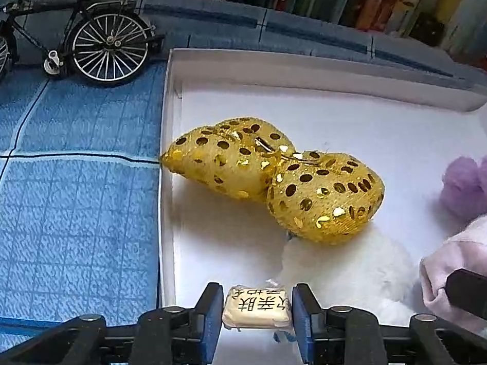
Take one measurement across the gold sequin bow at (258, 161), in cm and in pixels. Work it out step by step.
True span ≈ 10.0 cm
Opposite edges: (193, 129), (370, 218)
Span in pixels = √((370 - 193)² + (218 - 129)²) = 198 px
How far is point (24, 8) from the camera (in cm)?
24.7
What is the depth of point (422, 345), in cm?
8.2
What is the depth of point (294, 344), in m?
0.193
